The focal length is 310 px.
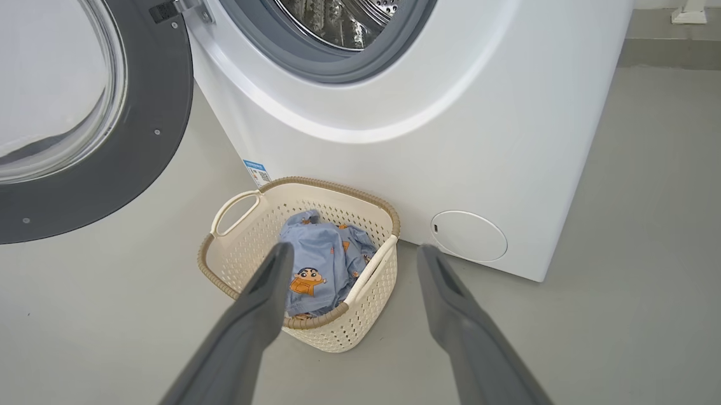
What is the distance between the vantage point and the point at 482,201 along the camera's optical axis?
0.384m

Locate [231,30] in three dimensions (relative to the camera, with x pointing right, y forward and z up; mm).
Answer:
(-180, 423, 240)

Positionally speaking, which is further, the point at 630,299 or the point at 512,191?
the point at 630,299

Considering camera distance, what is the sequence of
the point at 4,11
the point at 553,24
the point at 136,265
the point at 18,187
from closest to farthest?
1. the point at 553,24
2. the point at 4,11
3. the point at 18,187
4. the point at 136,265

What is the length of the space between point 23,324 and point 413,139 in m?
0.916

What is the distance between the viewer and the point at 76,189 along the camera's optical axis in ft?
1.360

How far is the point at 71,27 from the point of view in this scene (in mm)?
338

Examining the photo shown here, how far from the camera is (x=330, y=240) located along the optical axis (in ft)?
1.594

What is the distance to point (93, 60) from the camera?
14.25 inches

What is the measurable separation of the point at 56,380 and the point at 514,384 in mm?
785

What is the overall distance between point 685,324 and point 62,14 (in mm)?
826

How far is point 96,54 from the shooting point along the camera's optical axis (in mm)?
361

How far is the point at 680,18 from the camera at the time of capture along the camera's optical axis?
0.731m

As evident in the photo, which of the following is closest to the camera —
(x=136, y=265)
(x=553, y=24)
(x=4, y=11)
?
(x=553, y=24)

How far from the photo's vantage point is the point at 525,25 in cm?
23.8

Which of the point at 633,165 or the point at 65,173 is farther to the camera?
the point at 633,165

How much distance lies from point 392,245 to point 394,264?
6.6cm

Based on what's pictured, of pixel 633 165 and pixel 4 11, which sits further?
pixel 633 165

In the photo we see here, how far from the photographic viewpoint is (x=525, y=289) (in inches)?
17.87

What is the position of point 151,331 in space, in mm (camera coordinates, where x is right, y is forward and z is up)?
(-382, 547, -237)

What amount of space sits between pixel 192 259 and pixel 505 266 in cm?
60.3

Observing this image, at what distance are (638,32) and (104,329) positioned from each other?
1354mm

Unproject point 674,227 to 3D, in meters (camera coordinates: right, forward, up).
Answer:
(0.463, 0.469, -0.038)
